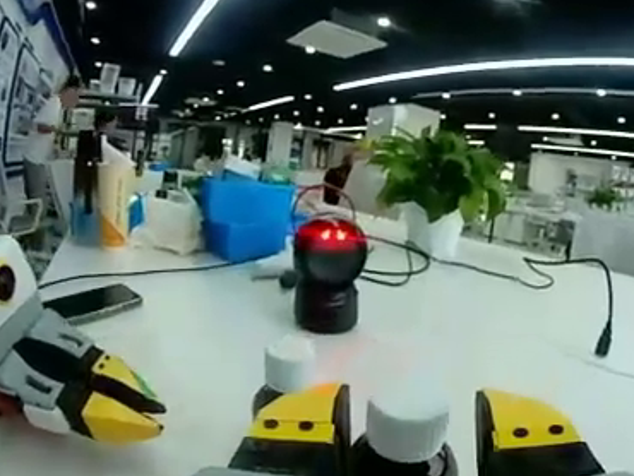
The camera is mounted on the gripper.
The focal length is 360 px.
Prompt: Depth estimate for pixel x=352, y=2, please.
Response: Approximately 3.25 m.

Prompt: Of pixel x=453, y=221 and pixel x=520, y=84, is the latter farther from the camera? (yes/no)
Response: Yes.

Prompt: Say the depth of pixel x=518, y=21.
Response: Approximately 2.73 m.

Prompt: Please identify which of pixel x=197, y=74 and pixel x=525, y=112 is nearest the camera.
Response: Pixel x=525, y=112.

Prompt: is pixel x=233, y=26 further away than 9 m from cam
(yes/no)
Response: No.

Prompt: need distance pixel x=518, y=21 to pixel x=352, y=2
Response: Approximately 1.76 m.

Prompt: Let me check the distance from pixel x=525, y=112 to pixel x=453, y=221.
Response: Approximately 4.59 m.

